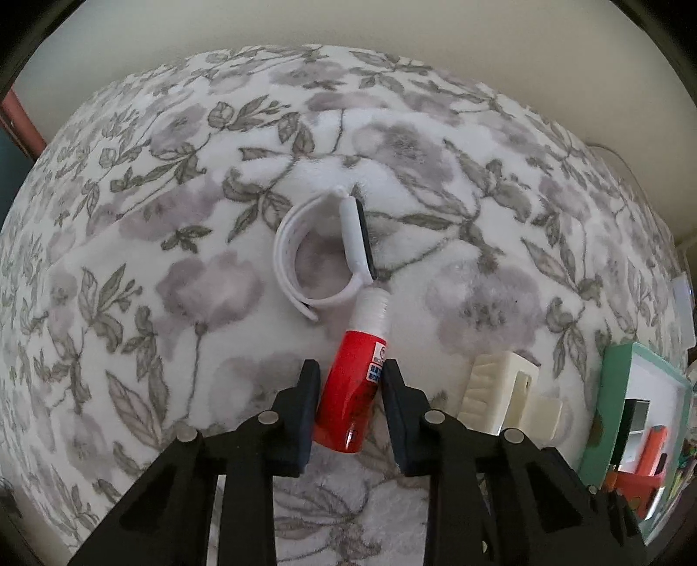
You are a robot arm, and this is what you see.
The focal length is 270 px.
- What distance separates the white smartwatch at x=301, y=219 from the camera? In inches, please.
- about 5.0 in
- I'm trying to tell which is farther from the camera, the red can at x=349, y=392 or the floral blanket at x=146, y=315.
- the floral blanket
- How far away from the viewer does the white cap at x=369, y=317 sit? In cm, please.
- about 11.8 cm
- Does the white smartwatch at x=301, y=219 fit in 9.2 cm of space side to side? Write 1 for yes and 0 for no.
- 1
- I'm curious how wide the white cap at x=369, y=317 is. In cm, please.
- about 1.5 cm
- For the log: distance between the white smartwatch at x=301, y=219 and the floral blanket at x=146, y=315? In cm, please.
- about 11.0 cm
